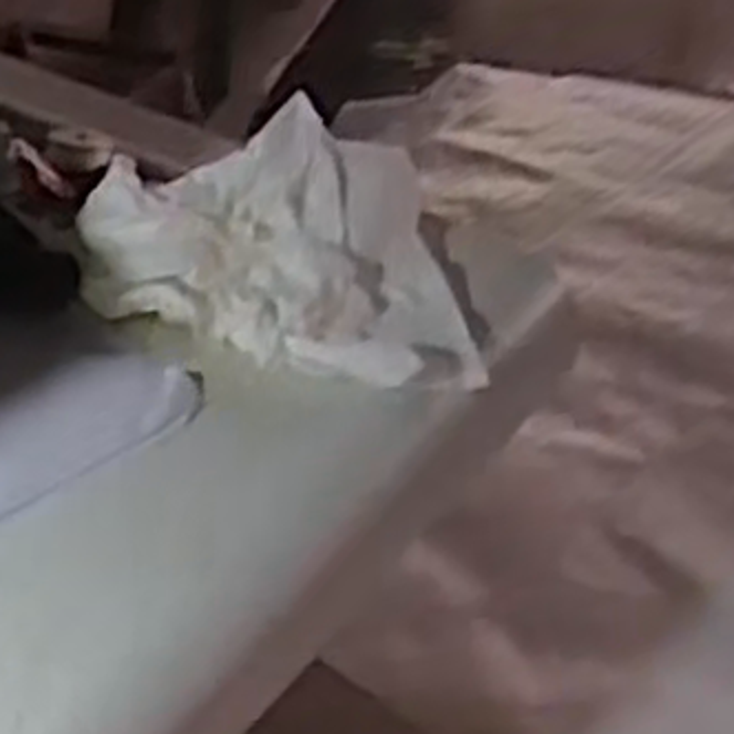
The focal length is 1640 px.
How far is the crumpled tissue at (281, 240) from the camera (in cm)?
52.2
